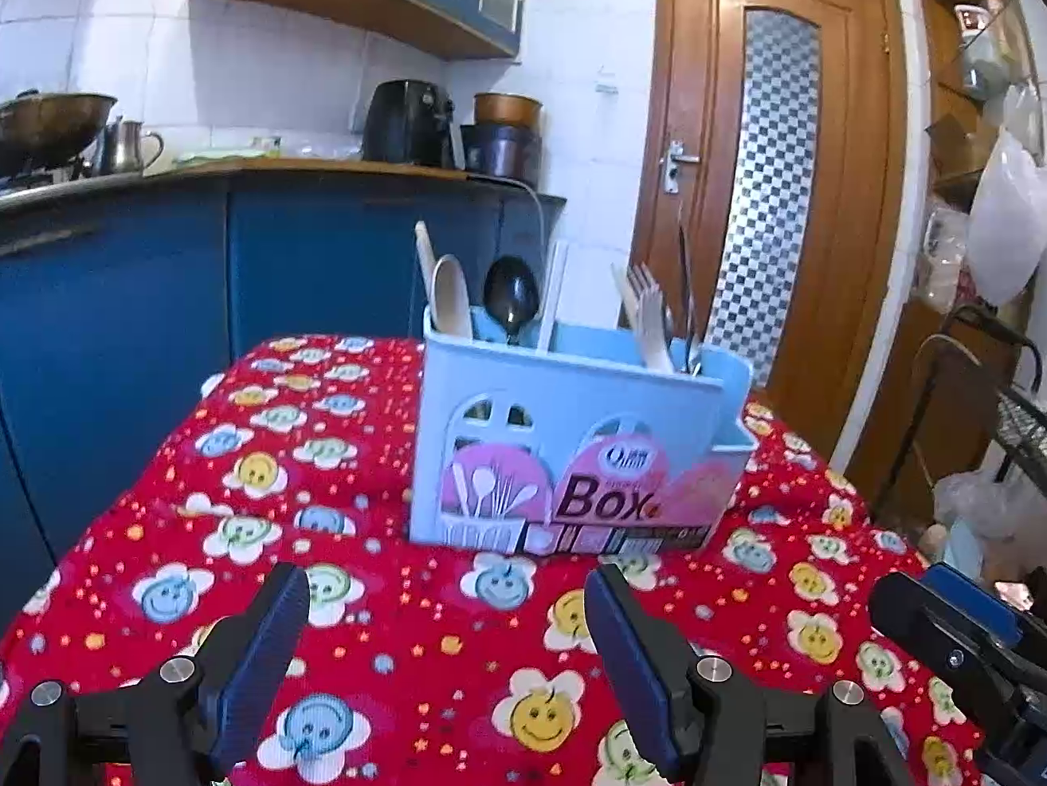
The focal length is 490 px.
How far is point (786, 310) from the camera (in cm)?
123.7
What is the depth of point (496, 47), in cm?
125.8
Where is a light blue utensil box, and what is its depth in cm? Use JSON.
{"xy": [574, 447], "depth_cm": 22.2}
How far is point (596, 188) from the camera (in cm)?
143.3
